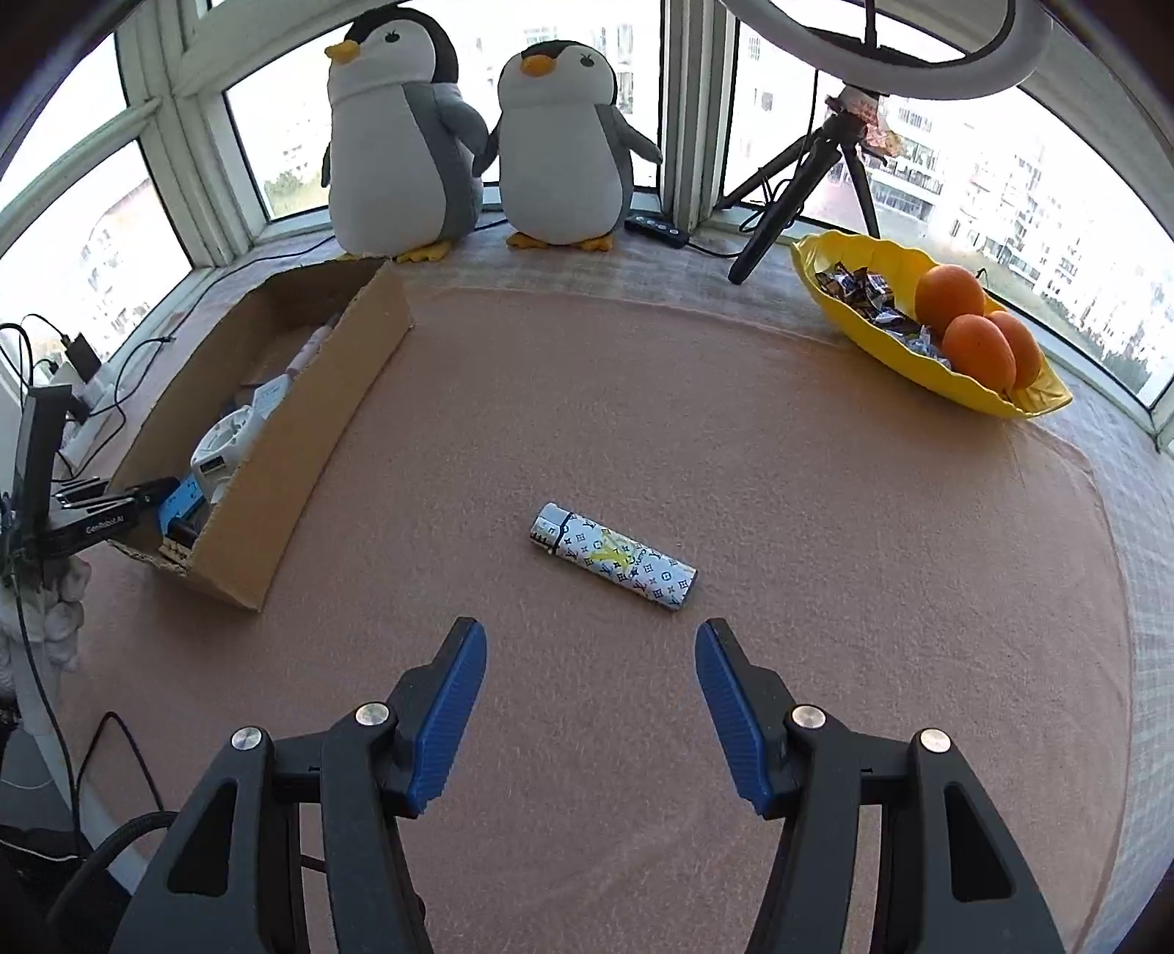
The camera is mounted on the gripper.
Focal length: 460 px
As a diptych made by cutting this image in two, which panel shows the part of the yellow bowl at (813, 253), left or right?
right

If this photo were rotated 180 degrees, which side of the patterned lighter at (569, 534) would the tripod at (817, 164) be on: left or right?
left

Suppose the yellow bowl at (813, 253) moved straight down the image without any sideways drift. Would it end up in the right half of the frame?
yes

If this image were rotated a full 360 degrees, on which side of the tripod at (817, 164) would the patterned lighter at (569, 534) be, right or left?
left

